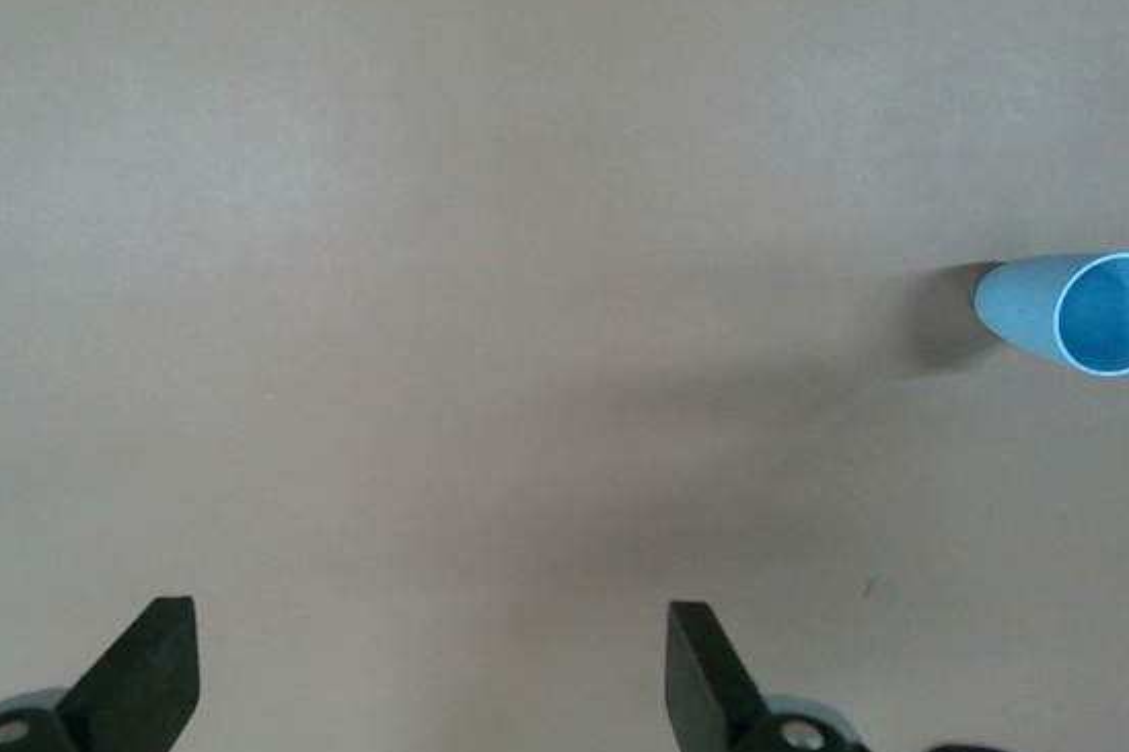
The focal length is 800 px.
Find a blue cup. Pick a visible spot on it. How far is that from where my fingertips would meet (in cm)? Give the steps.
Where the fingertips would meet: pixel (431, 648), depth ≈ 16.4 cm
Blue cup: pixel (1088, 303), depth ≈ 56.6 cm
Forward = object depth − fingertip depth = 56.6 − 16.4 = 40.2 cm
Right of the fingertips ≈ 44.6 cm
Down from the fingertips ≈ -9.4 cm
Straight-line distance = √(forward² + right² + down²) = √(40.2² + 44.6² + (-9.4)²) = 60.8 cm
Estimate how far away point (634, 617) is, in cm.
63.8
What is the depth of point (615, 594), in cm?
63.5
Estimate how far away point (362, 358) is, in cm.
60.4
